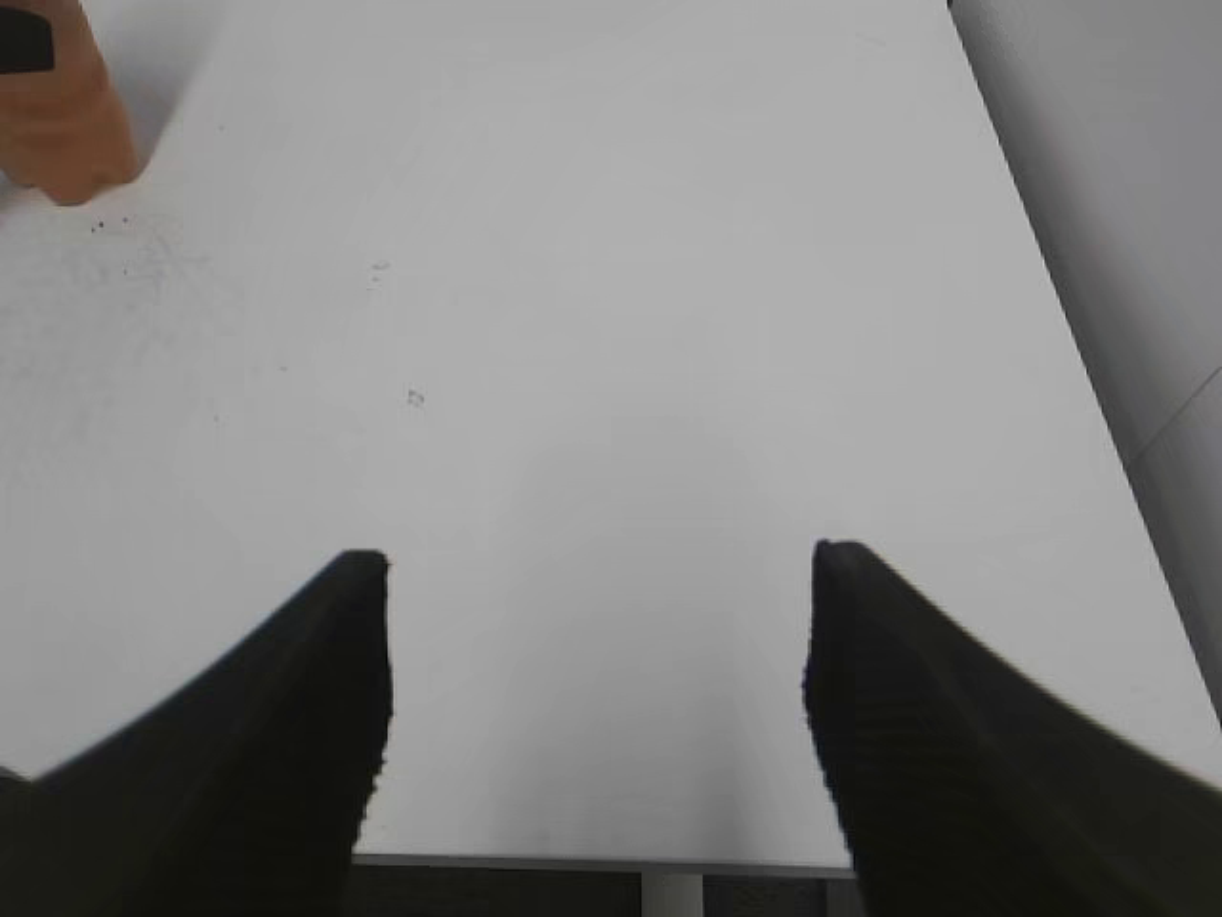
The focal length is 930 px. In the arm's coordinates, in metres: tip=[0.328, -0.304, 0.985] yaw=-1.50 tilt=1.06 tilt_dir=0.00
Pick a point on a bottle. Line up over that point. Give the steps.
Bottle: pixel (65, 132)
Where the gripper would land: (517, 915)
Gap right in the picture ≈ -0.225 m
Gap up in the picture ≈ 0.327 m
Picture right, in the arm's axes = (cos(yaw), sin(yaw)) = (cos(-1.50), sin(-1.50)) = (0.071, -0.997)
Picture up, in the arm's axes = (-sin(yaw), cos(yaw)) = (0.997, 0.071)
Move = gap right × picture right + gap up × picture up = -0.225 × (0.071, -0.997) + 0.327 × (0.997, 0.071) = (0.310, 0.248) m
Goal = tip + move = (0.328, -0.304) + (0.310, 0.248) = (0.638, -0.056) m
Length of the move = √(0.310² + 0.248²) = 0.397 m
Lined up to begin with (within 0.02 m)? 0.397 ≥ 0.02, so no
